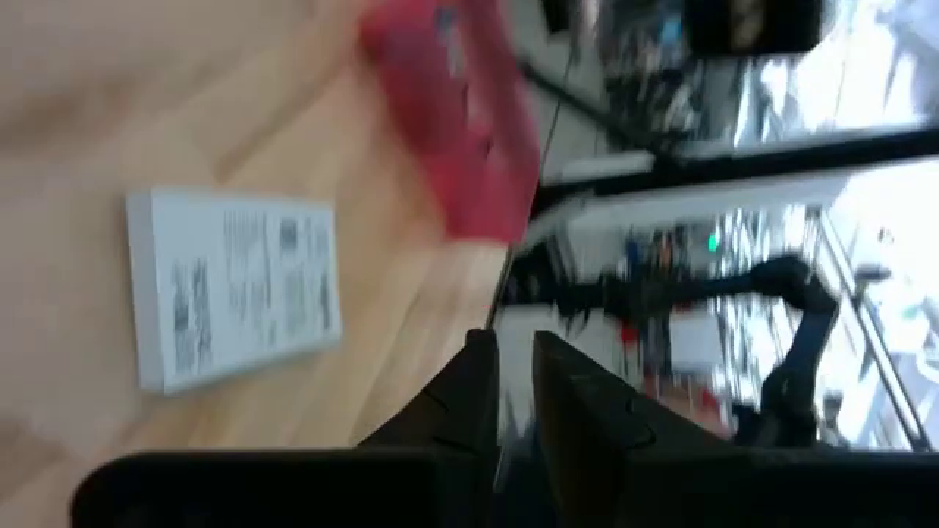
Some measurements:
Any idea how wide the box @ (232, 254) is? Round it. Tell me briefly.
Just about 11 centimeters.
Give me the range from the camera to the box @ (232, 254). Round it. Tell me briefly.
23 centimeters from the camera.
